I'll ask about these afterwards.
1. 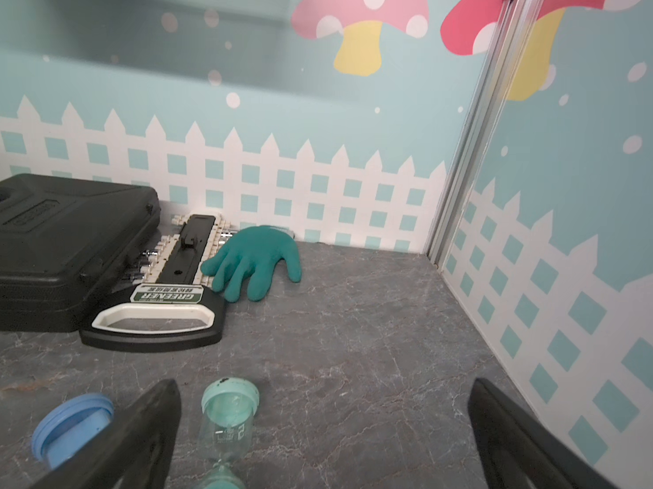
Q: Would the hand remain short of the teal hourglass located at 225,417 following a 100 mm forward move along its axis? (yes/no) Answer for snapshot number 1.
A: no
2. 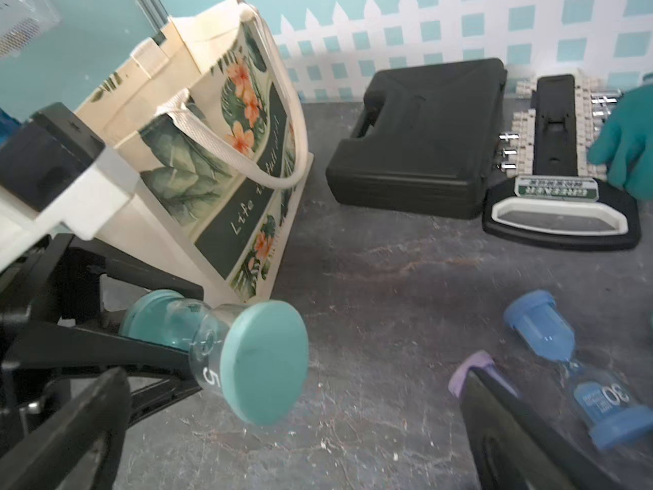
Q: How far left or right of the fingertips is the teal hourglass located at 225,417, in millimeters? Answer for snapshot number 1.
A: 76 mm to the left
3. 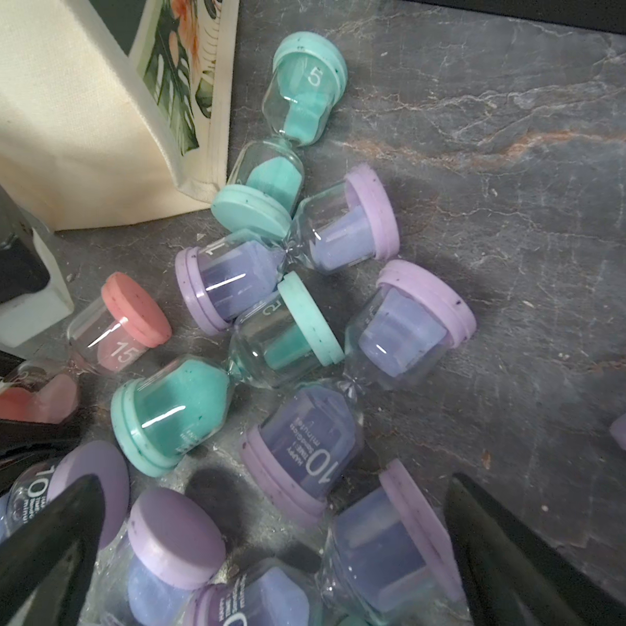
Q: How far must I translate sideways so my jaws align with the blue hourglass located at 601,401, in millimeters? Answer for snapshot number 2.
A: 207 mm to the right
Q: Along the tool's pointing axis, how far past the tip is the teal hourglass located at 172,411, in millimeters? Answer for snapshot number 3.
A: 52 mm
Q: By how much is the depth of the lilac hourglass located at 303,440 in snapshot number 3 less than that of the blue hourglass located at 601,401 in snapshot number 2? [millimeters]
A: 99 mm
